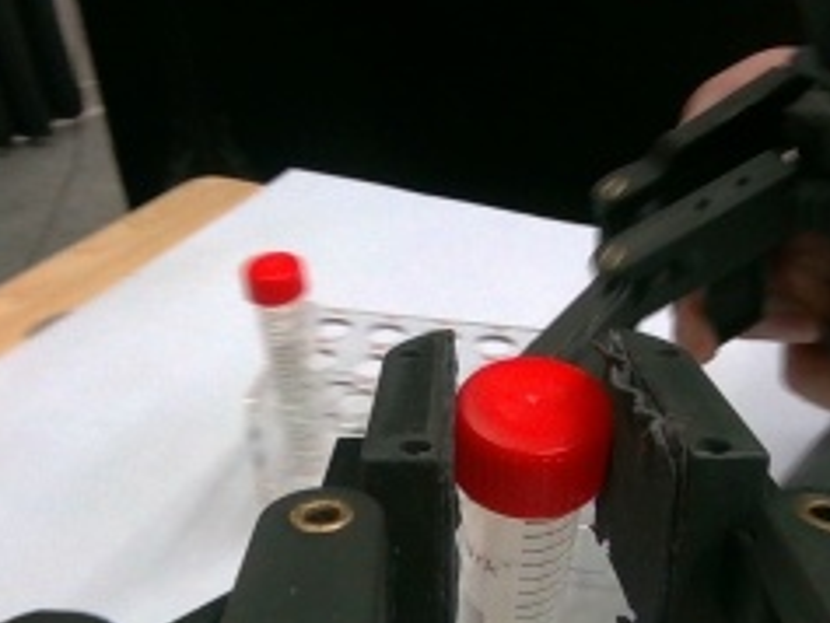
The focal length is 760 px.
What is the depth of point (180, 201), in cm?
64.3
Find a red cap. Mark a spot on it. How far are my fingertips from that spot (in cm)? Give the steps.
Where the fingertips would meet: at (528, 415), depth ≈ 11.2 cm
Red cap: at (534, 421), depth ≈ 8.6 cm
Ahead = object depth - fingertip depth = 8.6 - 11.2 = -2.6 cm
Right of the fingertips ≈ -0.2 cm
Down from the fingertips ≈ -0.1 cm
Straight-line distance = √(ahead² + right² + down²) = √((-2.6)² + (-0.2)² + (-0.1)²) = 2.6 cm
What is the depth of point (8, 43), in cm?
213.7
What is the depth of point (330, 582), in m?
0.06
